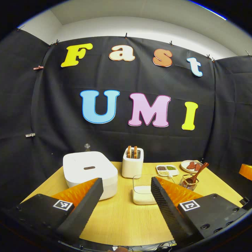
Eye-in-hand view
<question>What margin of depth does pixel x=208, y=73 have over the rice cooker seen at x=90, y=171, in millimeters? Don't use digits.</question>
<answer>four hundred seven millimetres</answer>
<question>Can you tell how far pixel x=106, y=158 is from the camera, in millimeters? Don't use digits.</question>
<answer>five hundred sixty-four millimetres</answer>
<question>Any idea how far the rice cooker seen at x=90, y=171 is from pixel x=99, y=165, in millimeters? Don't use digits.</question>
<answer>ninety millimetres</answer>
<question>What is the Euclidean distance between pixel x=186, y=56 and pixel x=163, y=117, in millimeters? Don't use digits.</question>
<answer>eight hundred twenty-eight millimetres</answer>
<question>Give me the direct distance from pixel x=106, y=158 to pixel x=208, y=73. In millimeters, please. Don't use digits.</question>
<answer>one thousand two hundred seventy-four millimetres</answer>
